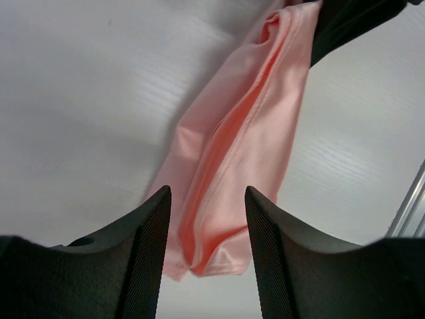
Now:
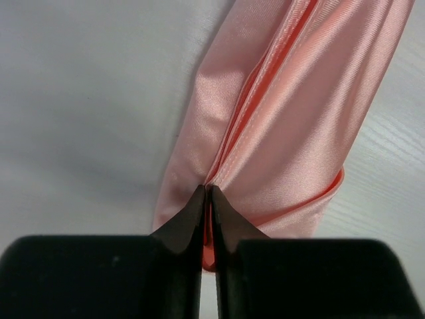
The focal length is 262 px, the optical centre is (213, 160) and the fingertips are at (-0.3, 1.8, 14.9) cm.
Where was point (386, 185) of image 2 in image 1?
[314, 186]
